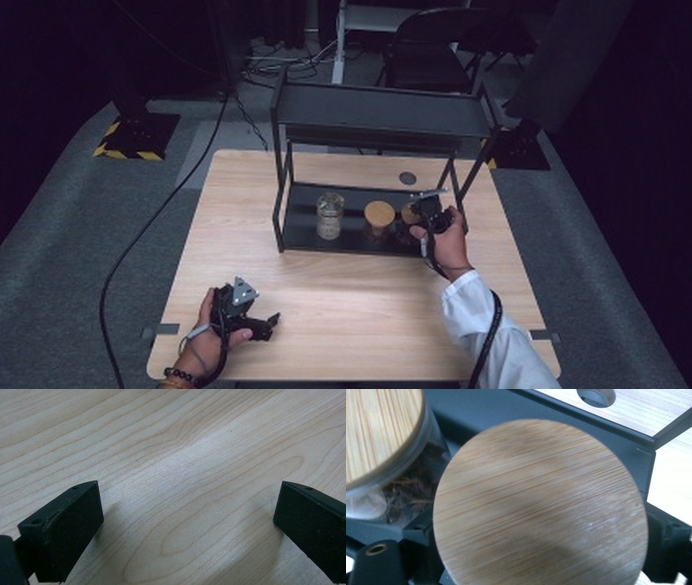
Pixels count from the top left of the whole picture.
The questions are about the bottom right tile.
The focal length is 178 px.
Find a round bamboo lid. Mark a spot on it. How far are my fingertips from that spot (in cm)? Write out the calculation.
Where the fingertips would meet: pixel (533, 497), depth: about 11.2 cm
Round bamboo lid: pixel (541, 508), depth: about 5.7 cm
Forward = object depth - fingertip depth = 5.7 - 11.2 = -5.5 cm
Right of the fingertips: about -0.2 cm
Down from the fingertips: about 0.0 cm
Straight-line distance = sqrt(forward^2 + right^2 + down^2) = sqrt((-5.5)^2 + (-0.2)^2 + 0.0^2) = 5.5 cm
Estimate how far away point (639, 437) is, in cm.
17.4
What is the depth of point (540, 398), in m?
0.185
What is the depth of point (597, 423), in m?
0.179
